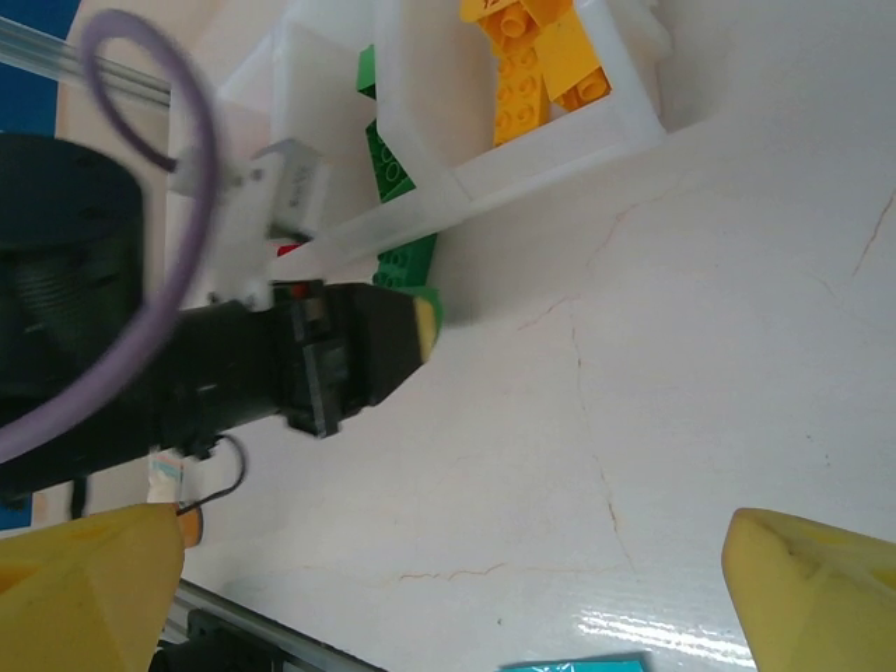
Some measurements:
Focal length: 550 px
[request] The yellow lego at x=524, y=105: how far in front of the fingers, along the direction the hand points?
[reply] That'd be 0.259 m.
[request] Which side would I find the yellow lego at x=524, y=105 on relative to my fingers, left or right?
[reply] Easy: right.
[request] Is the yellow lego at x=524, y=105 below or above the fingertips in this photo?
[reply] In the photo, the yellow lego at x=524, y=105 is above the fingertips.
